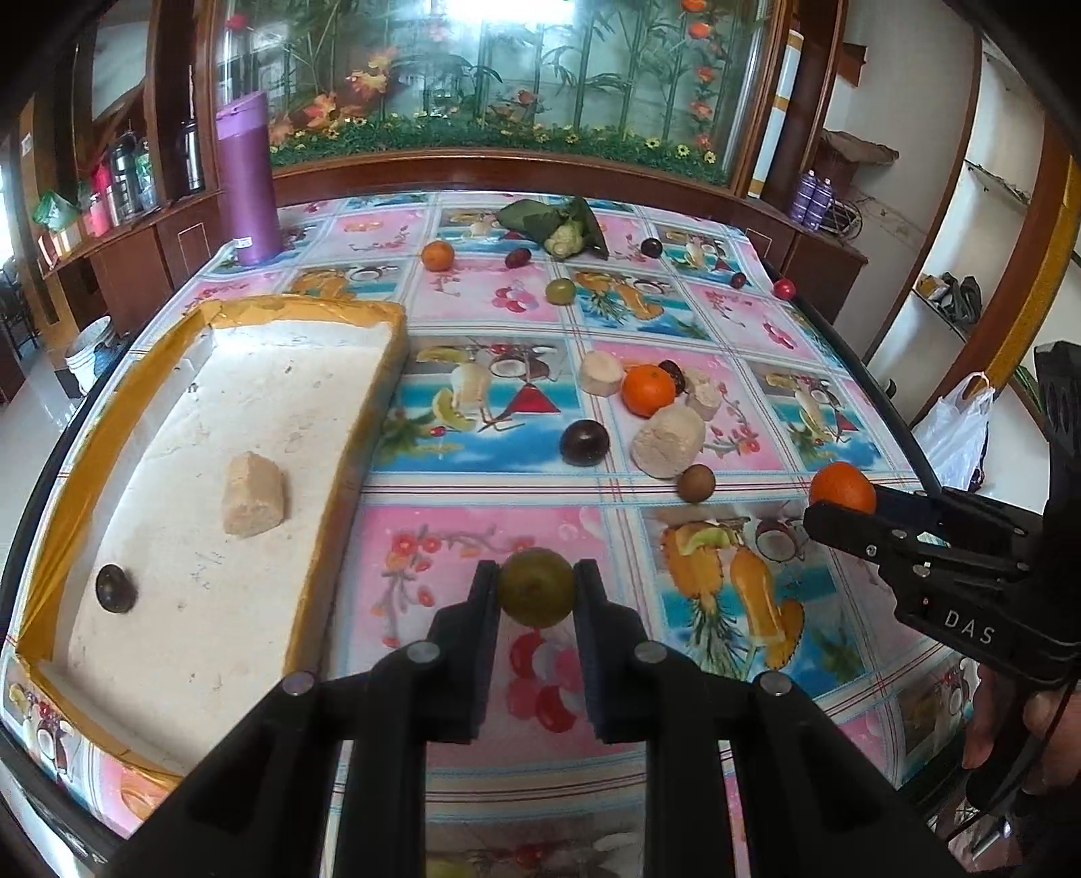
[request] Imagine walking toward the camera from a point far beyond both objects along its line of sight. Which would you reach first, the leafy cauliflower or the brown round fruit at (695, 483)?
[reply] the leafy cauliflower
[request] To protect a centred gripper from the purple tumbler, on which side should a bumper pad go, right or left?
[reply] left
[request] Which side, right or left, should the arm veer to deliberately nudge the purple tumbler?
[reply] left
